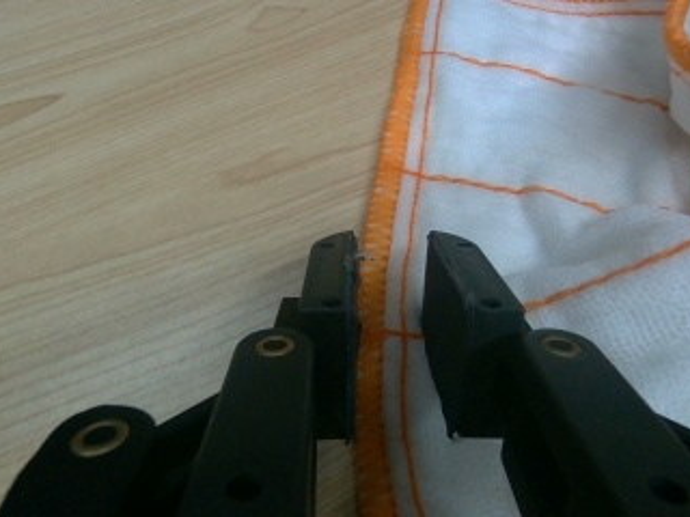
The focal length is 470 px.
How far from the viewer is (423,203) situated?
115 millimetres

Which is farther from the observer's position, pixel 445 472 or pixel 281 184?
pixel 281 184

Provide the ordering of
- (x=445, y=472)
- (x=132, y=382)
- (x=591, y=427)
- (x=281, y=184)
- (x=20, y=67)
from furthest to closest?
(x=20, y=67)
(x=281, y=184)
(x=132, y=382)
(x=445, y=472)
(x=591, y=427)

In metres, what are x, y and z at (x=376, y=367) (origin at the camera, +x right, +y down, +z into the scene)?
(0.006, 0.022, 0.093)

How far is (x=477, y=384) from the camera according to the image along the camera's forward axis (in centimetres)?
7.7

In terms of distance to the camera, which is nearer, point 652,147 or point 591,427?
point 591,427

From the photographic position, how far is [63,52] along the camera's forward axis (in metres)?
0.155

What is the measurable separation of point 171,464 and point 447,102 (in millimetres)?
124

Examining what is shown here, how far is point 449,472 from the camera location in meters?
0.083

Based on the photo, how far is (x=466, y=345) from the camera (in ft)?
0.245

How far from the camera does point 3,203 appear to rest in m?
0.128

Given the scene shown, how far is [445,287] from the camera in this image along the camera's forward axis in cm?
8.4

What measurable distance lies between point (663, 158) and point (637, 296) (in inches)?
2.45

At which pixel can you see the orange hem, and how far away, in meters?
(380, 203), 0.123 meters

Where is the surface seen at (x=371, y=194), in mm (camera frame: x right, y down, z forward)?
(7, -17, 128)

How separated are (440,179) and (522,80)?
2.30 inches

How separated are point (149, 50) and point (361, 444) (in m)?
0.141

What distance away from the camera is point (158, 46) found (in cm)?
15.5
